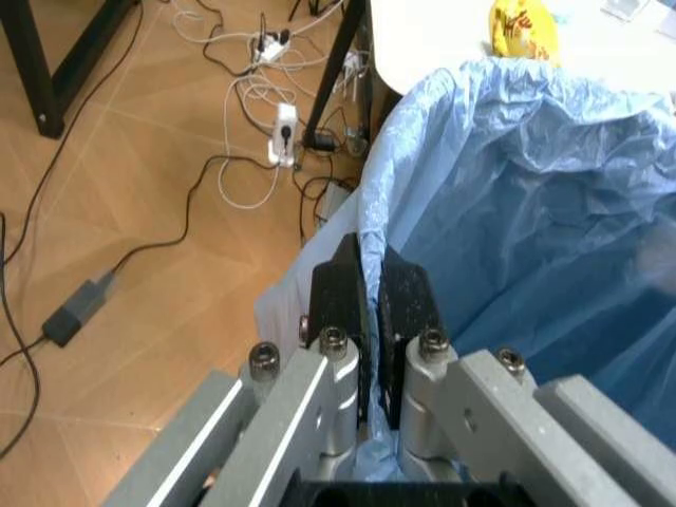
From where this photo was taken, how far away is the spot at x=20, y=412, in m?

Estimated at 0.713m.

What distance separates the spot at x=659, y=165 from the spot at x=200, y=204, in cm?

110.4cm or so.

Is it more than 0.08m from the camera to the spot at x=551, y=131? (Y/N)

Y

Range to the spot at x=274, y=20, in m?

Roughly 1.764m from the viewpoint.

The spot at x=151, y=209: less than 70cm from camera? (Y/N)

N

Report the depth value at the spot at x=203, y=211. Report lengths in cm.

About 108.5cm.

